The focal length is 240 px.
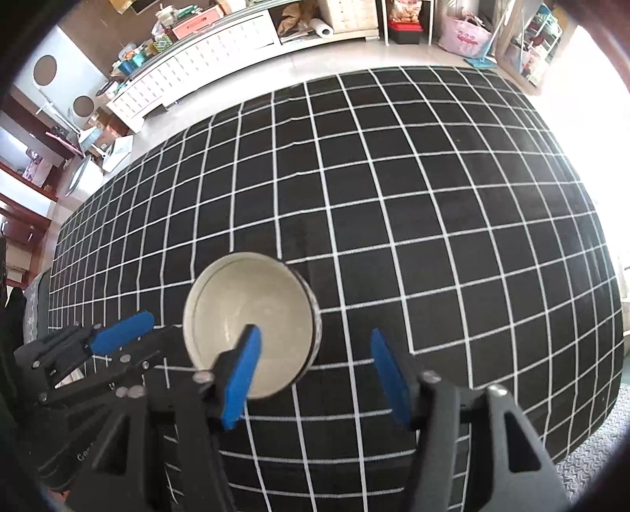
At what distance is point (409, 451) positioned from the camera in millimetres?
153

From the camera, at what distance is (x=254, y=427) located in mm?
185

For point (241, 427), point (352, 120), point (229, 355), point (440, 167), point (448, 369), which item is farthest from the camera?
point (352, 120)

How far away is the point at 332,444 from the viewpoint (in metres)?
0.169

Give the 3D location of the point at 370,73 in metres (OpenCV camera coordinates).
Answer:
(0.081, -0.288, 0.267)

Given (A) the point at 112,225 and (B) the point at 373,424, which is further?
(A) the point at 112,225

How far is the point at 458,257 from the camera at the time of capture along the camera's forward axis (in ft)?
0.614

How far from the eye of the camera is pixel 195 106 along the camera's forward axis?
3.423 ft

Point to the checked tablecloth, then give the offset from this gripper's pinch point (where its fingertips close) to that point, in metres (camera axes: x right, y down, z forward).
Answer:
(394, 197), offset (0.073, -0.102, 0.084)

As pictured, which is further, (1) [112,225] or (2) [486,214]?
(1) [112,225]

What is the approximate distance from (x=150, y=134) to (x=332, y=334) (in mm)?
1667

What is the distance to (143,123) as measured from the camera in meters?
1.176

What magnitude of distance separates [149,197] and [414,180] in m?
0.359

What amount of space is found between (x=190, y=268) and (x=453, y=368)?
0.276m

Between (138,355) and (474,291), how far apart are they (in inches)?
9.88

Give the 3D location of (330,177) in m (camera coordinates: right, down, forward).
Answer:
(0.015, -0.090, 0.231)

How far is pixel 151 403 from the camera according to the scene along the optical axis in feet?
0.198

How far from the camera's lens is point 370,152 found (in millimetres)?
230
